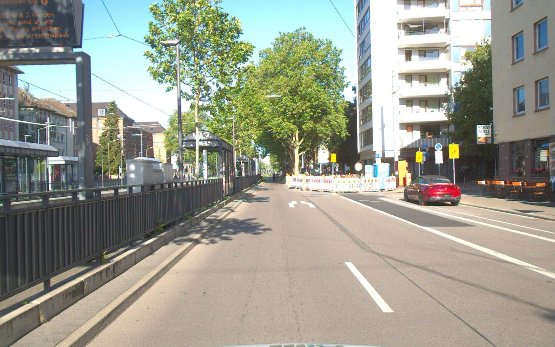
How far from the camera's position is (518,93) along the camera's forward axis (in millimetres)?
28838

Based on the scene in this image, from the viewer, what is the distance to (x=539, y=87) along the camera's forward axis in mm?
23074

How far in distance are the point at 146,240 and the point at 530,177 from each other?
853 inches

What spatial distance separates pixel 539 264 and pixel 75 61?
7.92 metres

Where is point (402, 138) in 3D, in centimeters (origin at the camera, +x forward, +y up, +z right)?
(5370, 357, 1389)

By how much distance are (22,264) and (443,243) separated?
27.9 ft

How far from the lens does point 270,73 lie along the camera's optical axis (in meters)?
64.6

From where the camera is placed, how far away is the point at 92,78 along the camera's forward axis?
6.46 metres

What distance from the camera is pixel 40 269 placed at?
458 cm

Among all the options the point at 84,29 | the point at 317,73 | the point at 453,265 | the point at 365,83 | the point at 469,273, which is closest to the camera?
the point at 84,29

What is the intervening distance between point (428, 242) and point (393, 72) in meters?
46.1

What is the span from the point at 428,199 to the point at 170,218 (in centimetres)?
1576

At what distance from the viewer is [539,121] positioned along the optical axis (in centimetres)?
2283

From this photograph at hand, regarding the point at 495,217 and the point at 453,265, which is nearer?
the point at 453,265

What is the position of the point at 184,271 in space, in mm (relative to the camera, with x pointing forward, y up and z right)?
(7249, -1487, -1513)

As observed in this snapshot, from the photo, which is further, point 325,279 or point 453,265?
point 453,265

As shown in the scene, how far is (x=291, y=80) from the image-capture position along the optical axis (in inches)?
2299

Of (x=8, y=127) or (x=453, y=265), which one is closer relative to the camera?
(x=453, y=265)

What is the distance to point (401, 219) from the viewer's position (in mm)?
15554

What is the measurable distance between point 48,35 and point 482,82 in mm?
38988

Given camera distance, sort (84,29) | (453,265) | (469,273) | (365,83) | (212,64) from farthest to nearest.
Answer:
(365,83) > (212,64) > (453,265) > (469,273) > (84,29)

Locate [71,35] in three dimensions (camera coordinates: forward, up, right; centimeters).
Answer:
(627, 173, -283)

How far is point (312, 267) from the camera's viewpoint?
302 inches
